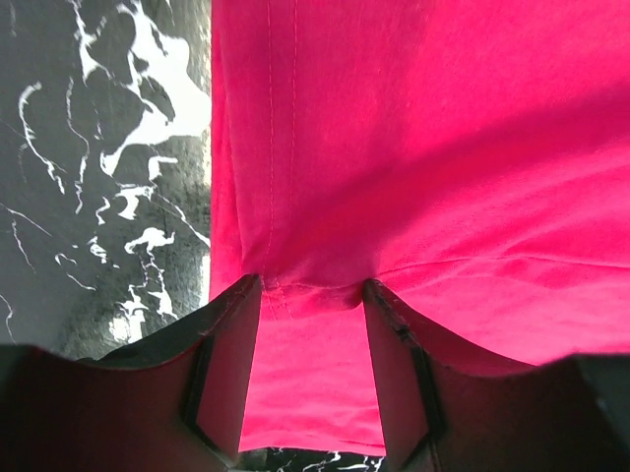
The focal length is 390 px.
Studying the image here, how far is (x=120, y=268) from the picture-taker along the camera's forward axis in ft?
0.549

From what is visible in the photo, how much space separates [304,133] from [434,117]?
0.042 m

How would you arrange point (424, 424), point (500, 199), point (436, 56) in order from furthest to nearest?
point (500, 199), point (436, 56), point (424, 424)

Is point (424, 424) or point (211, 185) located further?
point (211, 185)

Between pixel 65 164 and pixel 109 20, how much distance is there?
0.055 meters

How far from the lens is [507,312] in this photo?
18.4 cm

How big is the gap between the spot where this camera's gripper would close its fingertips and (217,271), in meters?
0.044

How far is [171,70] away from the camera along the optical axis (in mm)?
117

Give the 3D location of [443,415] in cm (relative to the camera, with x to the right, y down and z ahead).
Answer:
(2.1, 2.9, 6.2)

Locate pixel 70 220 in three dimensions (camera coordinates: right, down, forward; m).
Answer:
(-0.098, -0.008, 0.152)

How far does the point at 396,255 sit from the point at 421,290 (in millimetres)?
31

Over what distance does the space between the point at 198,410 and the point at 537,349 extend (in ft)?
0.630

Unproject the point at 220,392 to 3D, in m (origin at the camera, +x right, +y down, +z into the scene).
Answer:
(-0.023, 0.037, 0.092)

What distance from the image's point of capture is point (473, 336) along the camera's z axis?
19.4 cm

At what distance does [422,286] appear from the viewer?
16.7 centimetres

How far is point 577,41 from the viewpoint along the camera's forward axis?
0.108 meters

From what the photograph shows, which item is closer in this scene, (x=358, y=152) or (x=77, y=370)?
(x=77, y=370)

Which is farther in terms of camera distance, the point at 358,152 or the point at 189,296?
the point at 189,296

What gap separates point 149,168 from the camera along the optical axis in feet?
0.451

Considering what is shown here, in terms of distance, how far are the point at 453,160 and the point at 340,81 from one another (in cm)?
4.7

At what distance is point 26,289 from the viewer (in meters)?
0.176

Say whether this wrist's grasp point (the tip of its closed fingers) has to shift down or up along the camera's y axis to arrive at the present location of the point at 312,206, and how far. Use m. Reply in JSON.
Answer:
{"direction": "up", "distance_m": 0.031}

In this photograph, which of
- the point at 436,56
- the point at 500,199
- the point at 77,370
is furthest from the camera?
the point at 500,199

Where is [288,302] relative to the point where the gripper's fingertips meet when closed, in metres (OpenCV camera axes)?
(-0.010, 0.008, 0.017)

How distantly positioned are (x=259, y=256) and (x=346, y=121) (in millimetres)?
63

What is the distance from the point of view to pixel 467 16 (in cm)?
10.3

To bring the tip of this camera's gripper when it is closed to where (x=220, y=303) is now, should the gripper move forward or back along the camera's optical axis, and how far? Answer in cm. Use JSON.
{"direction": "back", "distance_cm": 3.6}
